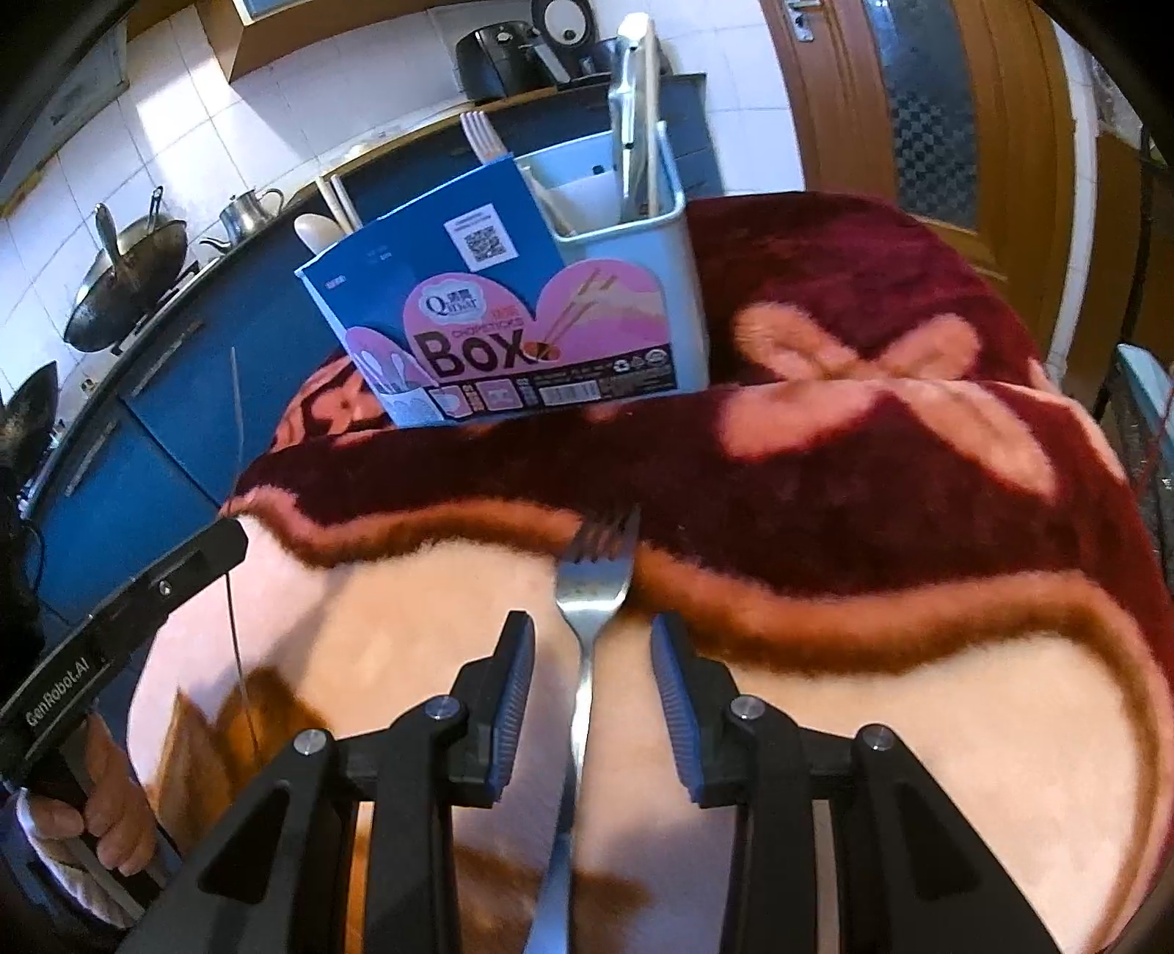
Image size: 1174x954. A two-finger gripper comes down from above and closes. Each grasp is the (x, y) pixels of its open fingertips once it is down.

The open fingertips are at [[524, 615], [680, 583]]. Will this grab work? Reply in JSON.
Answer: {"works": true}

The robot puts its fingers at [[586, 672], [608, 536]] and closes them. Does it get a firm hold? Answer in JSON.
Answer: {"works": false, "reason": "slips"}

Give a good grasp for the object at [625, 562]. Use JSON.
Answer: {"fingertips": [[528, 608], [674, 589]]}

